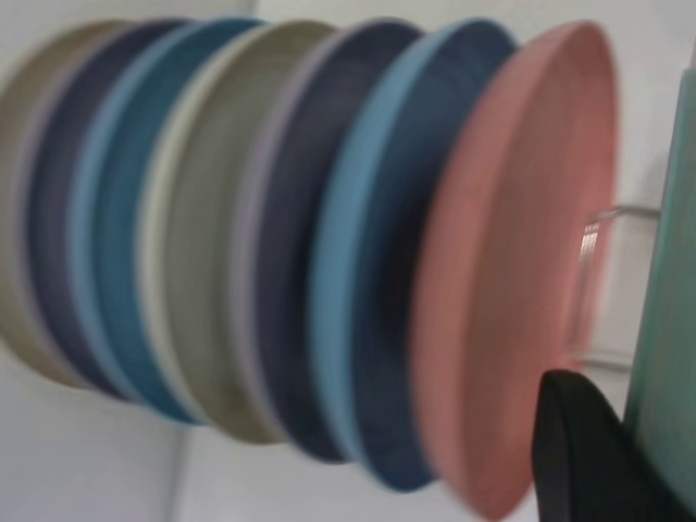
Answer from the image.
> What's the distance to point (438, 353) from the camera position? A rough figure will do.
The camera is 19 centimetres from point (438, 353).
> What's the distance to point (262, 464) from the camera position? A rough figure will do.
The camera is 46 centimetres from point (262, 464).
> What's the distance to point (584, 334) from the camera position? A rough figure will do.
The camera is 35 centimetres from point (584, 334).
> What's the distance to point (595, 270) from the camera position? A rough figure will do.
The camera is 35 centimetres from point (595, 270).
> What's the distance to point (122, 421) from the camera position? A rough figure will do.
The camera is 51 centimetres from point (122, 421).
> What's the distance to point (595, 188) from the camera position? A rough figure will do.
The camera is 34 centimetres from point (595, 188).
